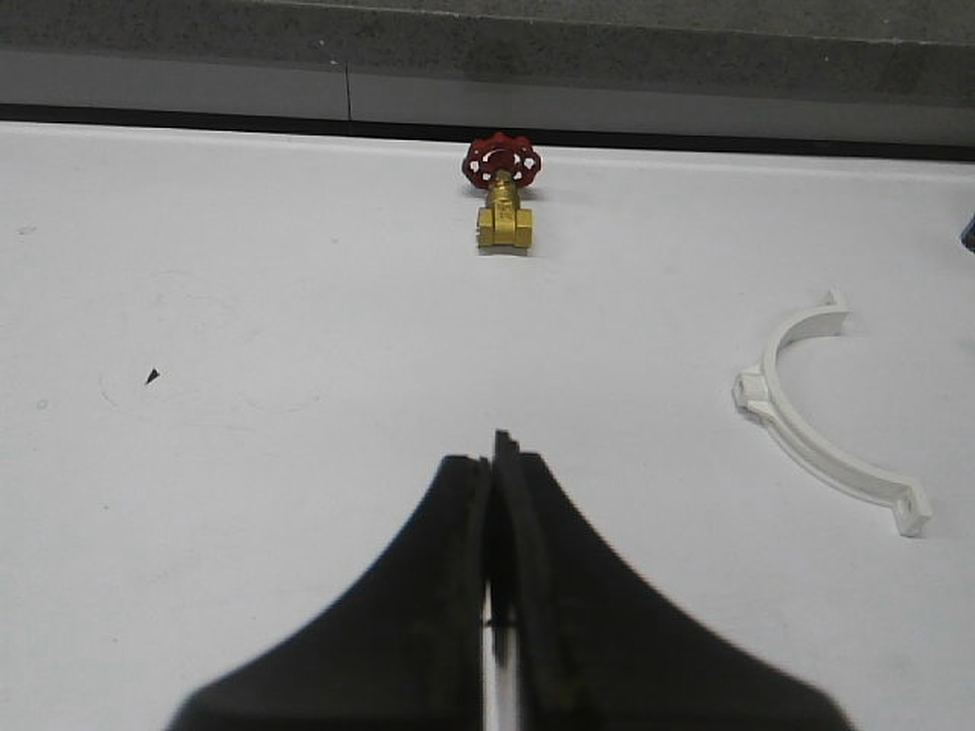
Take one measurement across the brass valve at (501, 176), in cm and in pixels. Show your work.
Physical span ≈ 7.4 cm
Edge pixels: (498, 246), (503, 134)
Span in pixels = sqrt((503 - 498)^2 + (246 - 134)^2) = 112 px
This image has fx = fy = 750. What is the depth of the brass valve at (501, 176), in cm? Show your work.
Depth = focal length * physical span / span in pixels = 750 * 7.4 / 112 = 49.6 cm
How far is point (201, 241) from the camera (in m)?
0.459
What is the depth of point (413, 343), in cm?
41.8
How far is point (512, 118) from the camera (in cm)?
55.3
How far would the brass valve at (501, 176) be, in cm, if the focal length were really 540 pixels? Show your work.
Depth = focal length * physical span / span in pixels = 540 * 7.4 / 112 = 35.7 cm
